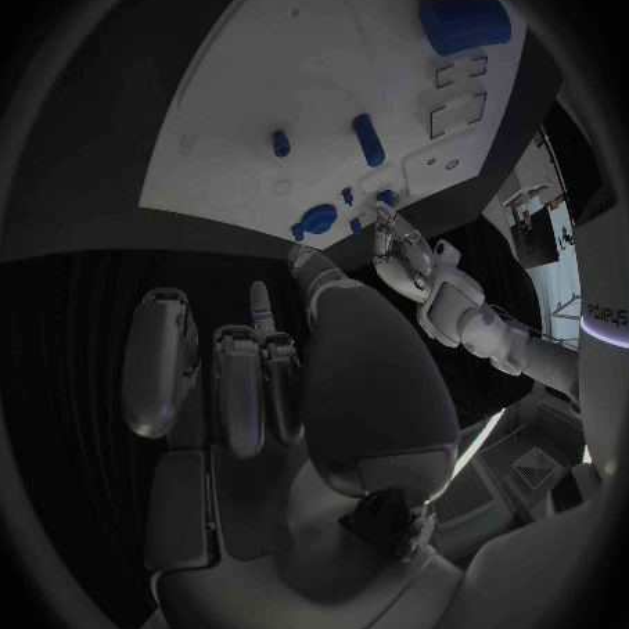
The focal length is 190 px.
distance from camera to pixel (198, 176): 14.1 cm
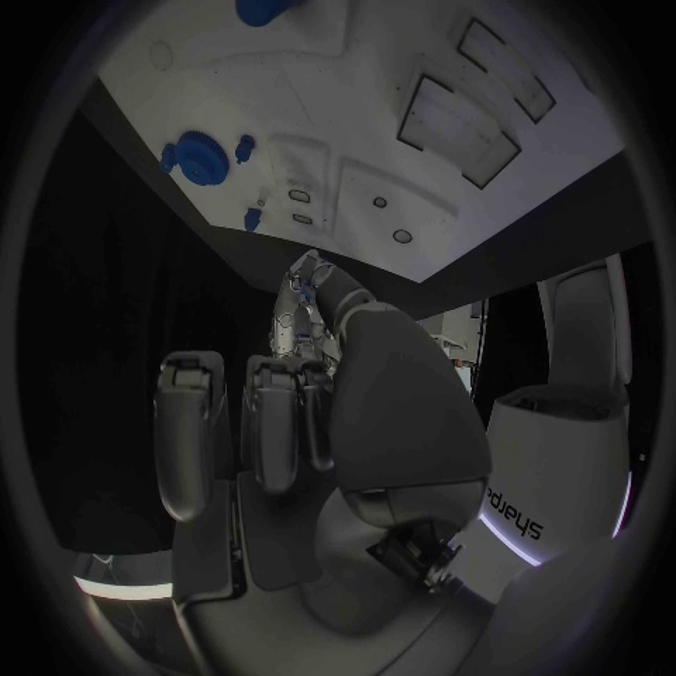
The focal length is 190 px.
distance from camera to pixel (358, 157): 12.9 cm
